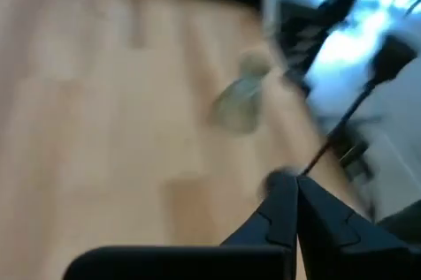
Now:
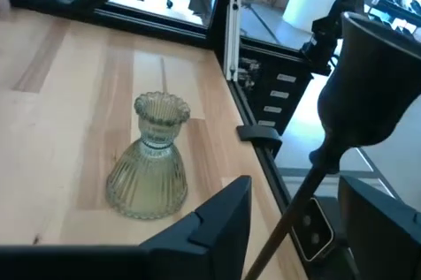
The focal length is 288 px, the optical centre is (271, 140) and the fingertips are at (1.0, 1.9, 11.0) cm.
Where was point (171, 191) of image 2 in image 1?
[252, 116]
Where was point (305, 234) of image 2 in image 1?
[342, 149]
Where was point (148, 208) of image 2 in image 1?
[239, 125]
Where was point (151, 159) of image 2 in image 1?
[244, 95]
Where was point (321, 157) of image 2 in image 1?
[368, 90]
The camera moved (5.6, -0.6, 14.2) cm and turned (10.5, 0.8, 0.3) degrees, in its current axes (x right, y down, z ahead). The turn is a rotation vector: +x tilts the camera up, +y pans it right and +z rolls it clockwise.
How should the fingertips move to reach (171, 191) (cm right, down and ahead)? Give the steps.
In image 1: (252, 116)
Lens distortion: small
Corrected for the turn = (252, 116) rotated by (-10.5, -0.8, -0.3) degrees = (248, 169)
Disparity in x = 248 − 171 = 77 px
Pixels from centre = 248 − 271 = -23 px
Depth = (focal length × move right − pixels from centre × move ahead) ÷ disparity = (288 × 5.6 − (-23) × 14.2) ÷ 77 = (1612.8 − (-326.6)) ÷ 77 = 1939.4 ÷ 77 = 25.2 cm
Right of the camera = (x − centre x) × depth ÷ focal length = (171 − 271) × 25.2 ÷ 288 = -8.8 cm
Down from the camera = (y − centre y) × depth ÷ focal length = (191 − 140) × 25.2 ÷ 288 = 4.5 cm
From the fingertips = (right, down, depth) − fingertips = (-8.8, 4.5, 25.2) − (1.0, 1.9, 11.0) = (-9.8, 2.6, 14.2) cm
If I closed now, would that point be between the fingertips? no
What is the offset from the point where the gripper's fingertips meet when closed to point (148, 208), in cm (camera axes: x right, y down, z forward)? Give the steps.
In image 1: (239, 125)
Lens distortion: small
Corrected for the turn = (239, 125) rotated by (-10.5, -0.8, -0.3) degrees = (235, 178)
Disparity in x = 235 − 148 = 87 px
Pixels from centre = 235 − 271 = -36 px
Depth = (focal length × move right − pixels from centre × move ahead) ÷ disparity = (288 × 5.6 − (-36) × 14.2) ÷ 87 = (1612.8 − (-511.2)) ÷ 87 = 2124 ÷ 87 = 24.4 cm
Right of the camera = (x − centre x) × depth ÷ focal length = (148 − 271) × 24.4 ÷ 288 = -10.4 cm
Down from the camera = (y − centre y) × depth ÷ focal length = (208 − 140) × 24.4 ÷ 288 = 5.8 cm
From the fingertips = (right, down, depth) − fingertips = (-10.4, 5.8, 24.4) − (1.0, 1.9, 11.0) = (-11.4, 3.9, 13.4) cm
If I closed now, would that point be between the fingertips? no
